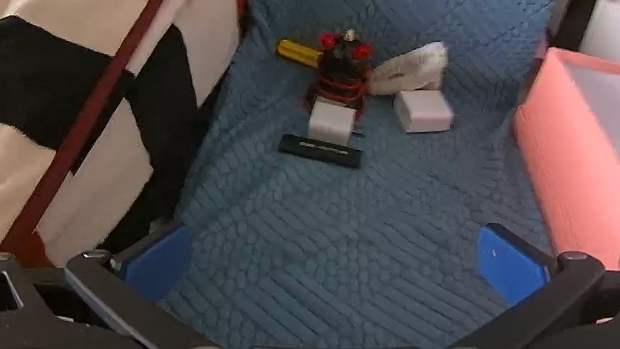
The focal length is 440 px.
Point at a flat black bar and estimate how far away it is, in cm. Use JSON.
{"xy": [320, 150], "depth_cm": 40.9}
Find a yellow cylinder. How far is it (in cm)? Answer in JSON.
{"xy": [298, 49], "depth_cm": 49.4}
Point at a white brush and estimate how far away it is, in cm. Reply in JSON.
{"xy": [410, 65], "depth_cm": 47.7}
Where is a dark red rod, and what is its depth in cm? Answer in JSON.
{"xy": [125, 51], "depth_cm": 29.6}
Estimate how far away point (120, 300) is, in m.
0.073
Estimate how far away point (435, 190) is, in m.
0.403
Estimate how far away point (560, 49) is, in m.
0.451
